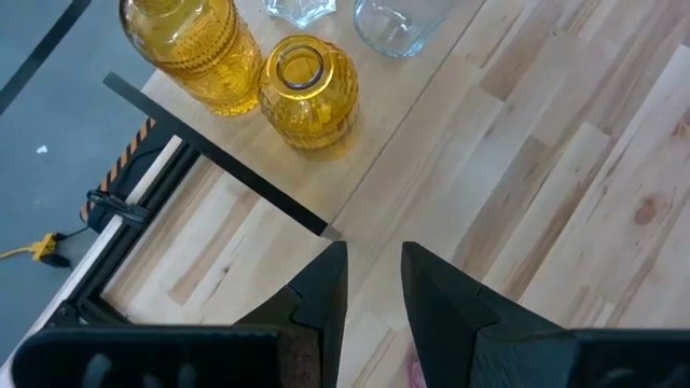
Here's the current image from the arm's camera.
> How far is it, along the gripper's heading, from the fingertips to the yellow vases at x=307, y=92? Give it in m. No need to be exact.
0.09 m or so.
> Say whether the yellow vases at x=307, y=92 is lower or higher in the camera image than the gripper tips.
In the camera image, the yellow vases at x=307, y=92 appears higher than the gripper tips.
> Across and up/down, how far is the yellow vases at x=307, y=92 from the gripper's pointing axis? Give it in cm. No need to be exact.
Move the gripper 3 cm left and 4 cm up.
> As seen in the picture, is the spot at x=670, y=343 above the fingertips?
No.
